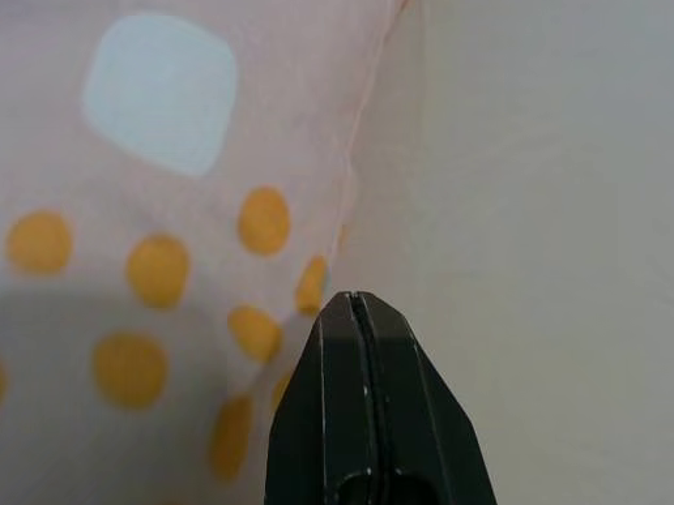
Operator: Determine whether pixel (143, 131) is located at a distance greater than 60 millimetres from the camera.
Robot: yes
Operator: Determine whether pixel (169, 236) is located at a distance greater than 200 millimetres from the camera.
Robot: no
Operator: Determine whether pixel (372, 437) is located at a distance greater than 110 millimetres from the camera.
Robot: no
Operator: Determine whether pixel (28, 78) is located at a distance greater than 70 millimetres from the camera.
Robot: yes
